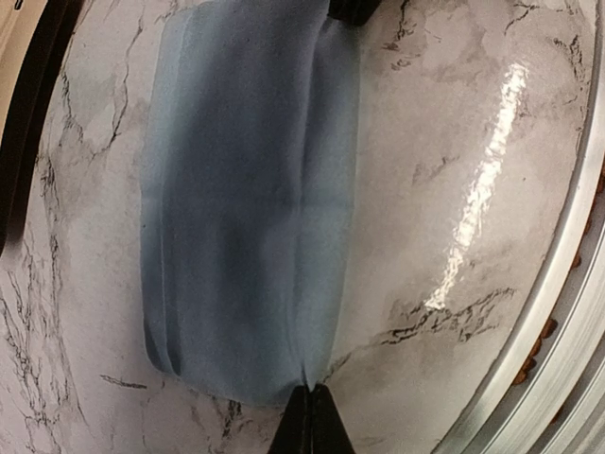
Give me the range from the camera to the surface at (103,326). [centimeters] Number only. 11.1
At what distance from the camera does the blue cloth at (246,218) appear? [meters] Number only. 0.093
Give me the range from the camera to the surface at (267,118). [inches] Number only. 3.5
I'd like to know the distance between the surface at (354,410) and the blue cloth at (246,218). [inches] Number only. 2.8
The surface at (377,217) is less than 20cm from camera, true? yes
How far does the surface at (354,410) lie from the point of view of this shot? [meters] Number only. 0.093
